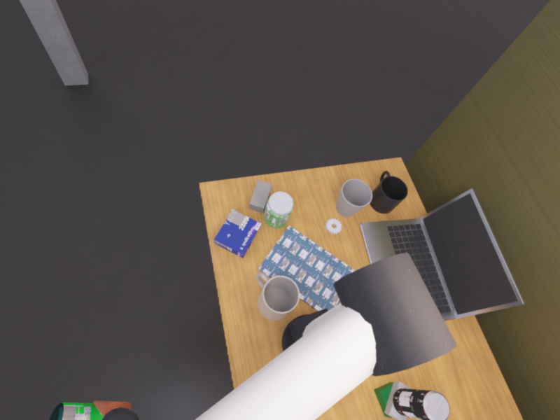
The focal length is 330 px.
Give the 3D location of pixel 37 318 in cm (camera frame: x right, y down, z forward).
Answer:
(-107.4, 48.2, 147.9)

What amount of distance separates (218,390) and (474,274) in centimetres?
116.6

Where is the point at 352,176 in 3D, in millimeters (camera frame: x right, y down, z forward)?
(233, -107, 1075)

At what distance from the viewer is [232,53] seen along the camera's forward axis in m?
2.408

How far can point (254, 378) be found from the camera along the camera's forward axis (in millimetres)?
369

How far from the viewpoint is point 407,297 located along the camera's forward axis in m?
0.344

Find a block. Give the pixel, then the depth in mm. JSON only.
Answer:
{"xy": [260, 197], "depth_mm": 950}

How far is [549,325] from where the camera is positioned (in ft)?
2.620

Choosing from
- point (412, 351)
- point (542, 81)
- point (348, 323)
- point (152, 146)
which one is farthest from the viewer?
point (152, 146)

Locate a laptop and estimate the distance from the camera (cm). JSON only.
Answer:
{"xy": [450, 256], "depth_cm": 93.1}

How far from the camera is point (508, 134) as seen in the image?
2.706 feet

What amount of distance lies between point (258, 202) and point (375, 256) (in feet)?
1.200

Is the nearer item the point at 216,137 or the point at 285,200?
the point at 285,200

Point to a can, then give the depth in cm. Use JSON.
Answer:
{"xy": [421, 404], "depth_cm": 63.2}

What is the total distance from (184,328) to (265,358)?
886 mm

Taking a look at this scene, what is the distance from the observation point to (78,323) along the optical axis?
149.8cm

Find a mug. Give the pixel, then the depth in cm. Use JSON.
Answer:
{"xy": [391, 190], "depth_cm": 104.5}

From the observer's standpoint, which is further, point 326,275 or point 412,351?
point 326,275

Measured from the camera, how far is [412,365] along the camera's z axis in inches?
12.67

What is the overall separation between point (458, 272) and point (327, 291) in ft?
1.190

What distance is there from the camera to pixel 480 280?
33.51 inches
